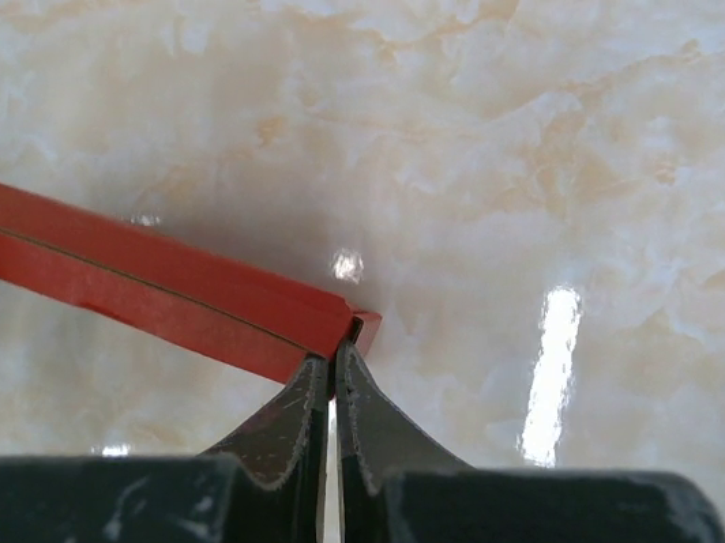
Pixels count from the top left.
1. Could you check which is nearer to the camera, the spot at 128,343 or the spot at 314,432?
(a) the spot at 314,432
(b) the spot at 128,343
(a) the spot at 314,432
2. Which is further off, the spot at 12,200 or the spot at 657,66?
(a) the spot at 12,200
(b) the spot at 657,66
(b) the spot at 657,66
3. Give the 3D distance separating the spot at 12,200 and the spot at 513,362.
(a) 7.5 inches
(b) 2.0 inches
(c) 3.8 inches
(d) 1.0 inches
(a) 7.5 inches
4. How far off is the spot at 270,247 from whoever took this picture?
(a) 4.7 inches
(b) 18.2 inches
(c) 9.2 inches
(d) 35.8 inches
(c) 9.2 inches
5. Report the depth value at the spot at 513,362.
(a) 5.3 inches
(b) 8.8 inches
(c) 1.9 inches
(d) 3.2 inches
(b) 8.8 inches
